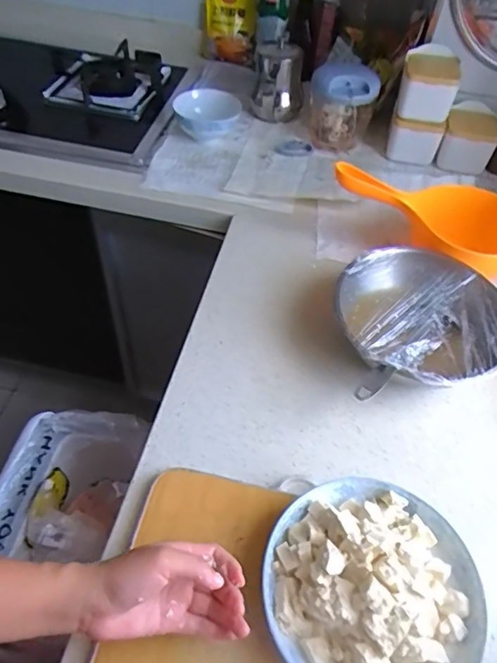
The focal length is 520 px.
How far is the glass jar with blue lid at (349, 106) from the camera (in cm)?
96.1
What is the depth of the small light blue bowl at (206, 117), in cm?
96.8
